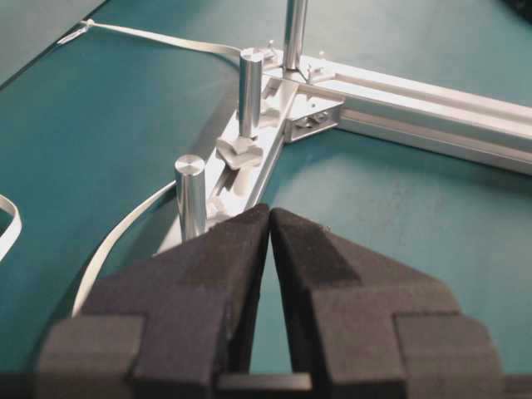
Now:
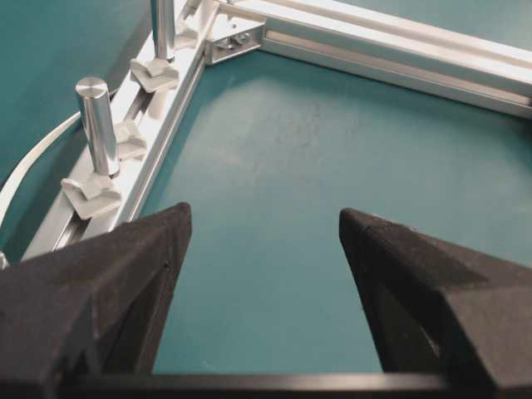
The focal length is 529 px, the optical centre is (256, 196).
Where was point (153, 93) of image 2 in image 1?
[238, 170]
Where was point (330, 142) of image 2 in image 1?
[413, 220]
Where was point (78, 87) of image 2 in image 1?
[178, 164]
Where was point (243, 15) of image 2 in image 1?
[322, 95]
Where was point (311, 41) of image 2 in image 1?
[389, 119]
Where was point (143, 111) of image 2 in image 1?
[227, 188]
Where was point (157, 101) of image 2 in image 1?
[241, 178]
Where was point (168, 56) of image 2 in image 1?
[252, 134]
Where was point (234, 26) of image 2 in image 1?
[313, 105]
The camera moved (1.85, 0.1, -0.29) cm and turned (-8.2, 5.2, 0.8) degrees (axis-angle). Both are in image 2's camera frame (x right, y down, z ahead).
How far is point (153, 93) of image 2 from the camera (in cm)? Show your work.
Same point in image 1: (238, 170)
Lens distortion: small
With the camera's turn undone = (238, 170) rotated by (8.2, -5.2, -0.8) degrees = (188, 93)
Shift in x = 188 - 153 = 35 px
Pixels from centre = 188 - 256 = -68 px
Depth = (focal length · move right - pixels from centre · move ahead) / shift = (529 · 1.85 - (-68) · (-0.29)) / 35 = (978.65 - 19.72) / 35 = 958.93 / 35 = 27.4 cm
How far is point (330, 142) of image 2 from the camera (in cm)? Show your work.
Same point in image 1: (413, 220)
Lens distortion: small
With the camera's turn undone = (413, 220) rotated by (8.2, -5.2, -0.8) degrees = (362, 143)
Shift in x = 362 - 330 = 32 px
Pixels from centre = 362 - 256 = 106 px
Depth = (focal length · move right - pixels from centre · move ahead) / shift = (529 · 1.85 - 106 · (-0.29)) / 32 = (978.65 - (-30.74)) / 32 = 1009.39 / 32 = 31.5 cm
